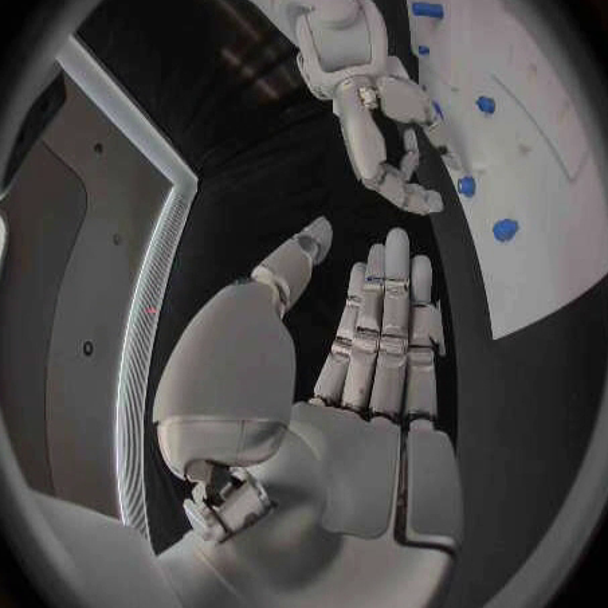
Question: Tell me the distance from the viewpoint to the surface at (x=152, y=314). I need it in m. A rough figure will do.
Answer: 1.12

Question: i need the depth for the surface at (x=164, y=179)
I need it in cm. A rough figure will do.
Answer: 116

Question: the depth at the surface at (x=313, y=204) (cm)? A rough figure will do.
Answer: 88

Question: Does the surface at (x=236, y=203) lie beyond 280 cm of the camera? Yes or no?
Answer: no

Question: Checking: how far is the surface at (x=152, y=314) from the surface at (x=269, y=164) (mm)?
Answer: 1262

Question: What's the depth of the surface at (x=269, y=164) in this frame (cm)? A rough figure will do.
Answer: 114

